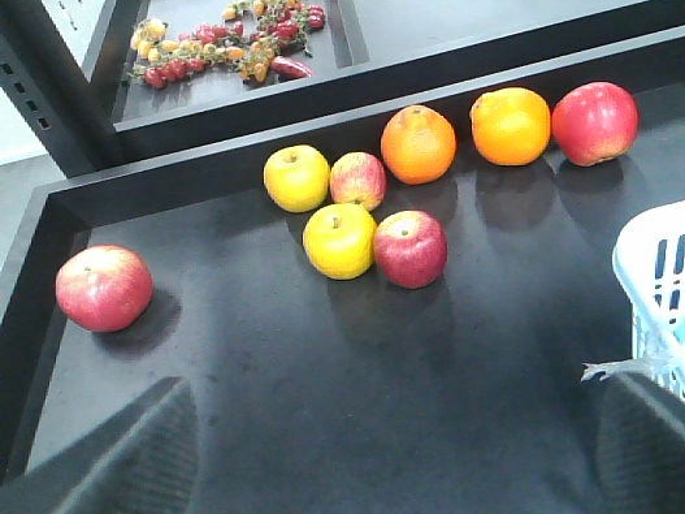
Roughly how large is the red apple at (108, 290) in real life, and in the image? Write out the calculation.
Real size ~ 9.0 cm
Opposite edges: (74, 256), (135, 318)
Size in pixels = sqrt((135 - 74)**2 + (318 - 256)**2) = 87 px
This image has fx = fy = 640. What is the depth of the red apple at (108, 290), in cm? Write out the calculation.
Distance = focal length * real size / size in pixels = 640 * 9.0 / 87 = 66.2 cm
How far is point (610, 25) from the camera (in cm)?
88.6
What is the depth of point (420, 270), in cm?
64.4
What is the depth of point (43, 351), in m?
0.698
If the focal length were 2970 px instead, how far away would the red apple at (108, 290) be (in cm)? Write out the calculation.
Distance = focal length * real size / size in pixels = 2970 * 9.0 / 87 = 307.2 cm
